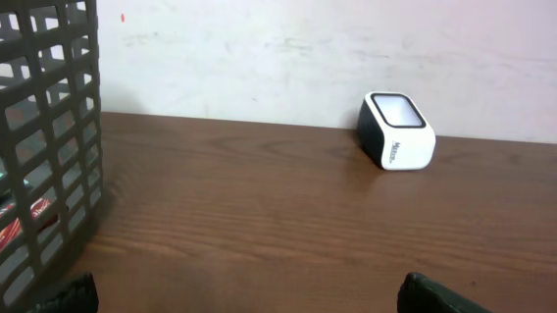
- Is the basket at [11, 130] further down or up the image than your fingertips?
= Up.
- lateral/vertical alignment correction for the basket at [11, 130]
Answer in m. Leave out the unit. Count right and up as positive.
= -0.131, 0.017
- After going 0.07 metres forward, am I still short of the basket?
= Yes.
